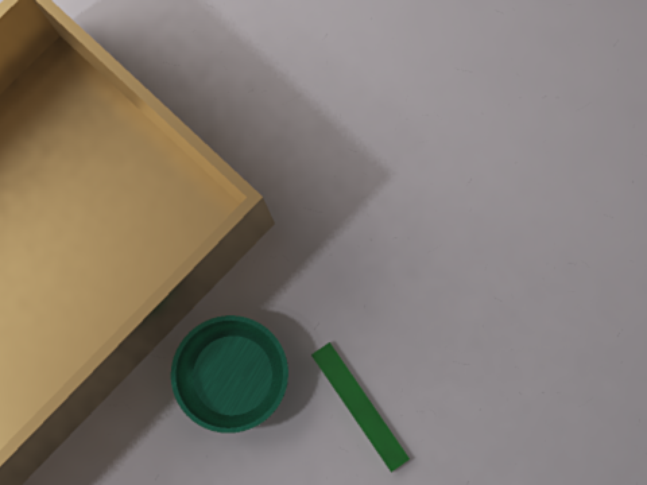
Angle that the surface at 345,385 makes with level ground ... 0°
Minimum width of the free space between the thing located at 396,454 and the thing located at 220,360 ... 2.4 cm
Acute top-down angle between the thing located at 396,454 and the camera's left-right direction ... 56°
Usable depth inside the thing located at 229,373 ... 2.1 cm
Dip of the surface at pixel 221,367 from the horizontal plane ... 0°
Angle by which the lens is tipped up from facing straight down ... 10°
